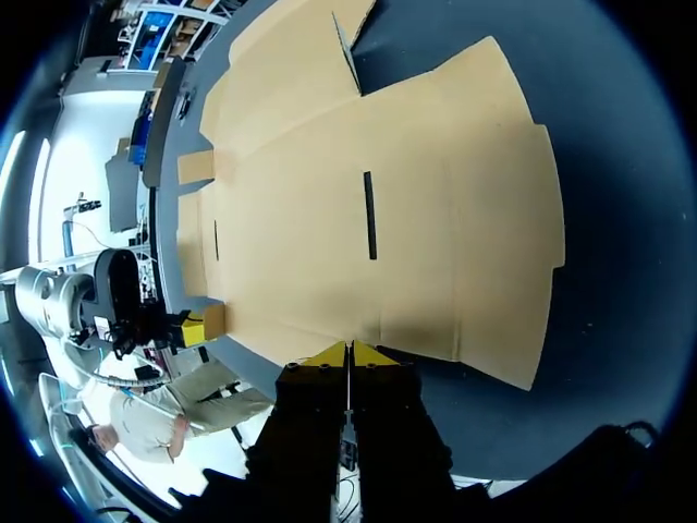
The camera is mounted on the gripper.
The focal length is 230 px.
distant one of pixel (240,442), pixel (192,143): pixel (240,442)
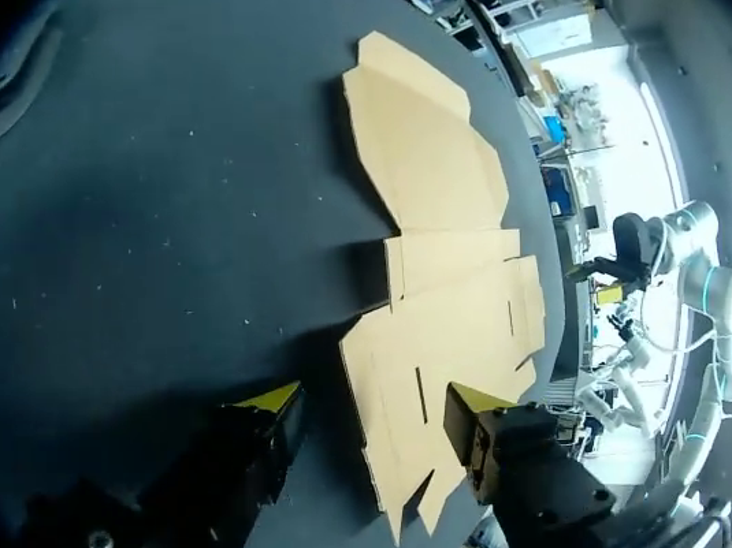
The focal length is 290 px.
distant one of pixel (589,192), pixel (576,248): pixel (589,192)
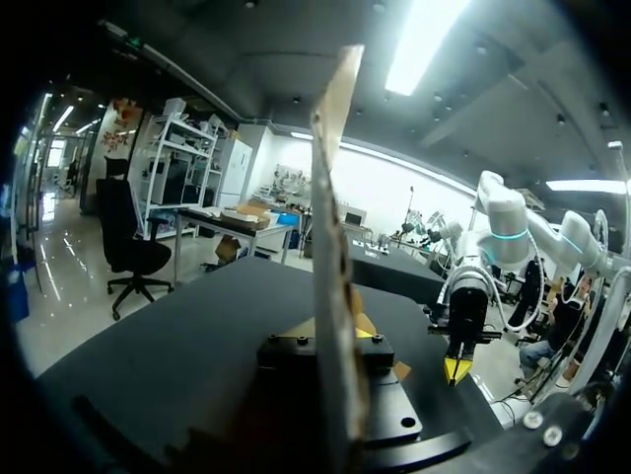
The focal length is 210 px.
distant one of pixel (165,319), pixel (355,245): pixel (355,245)
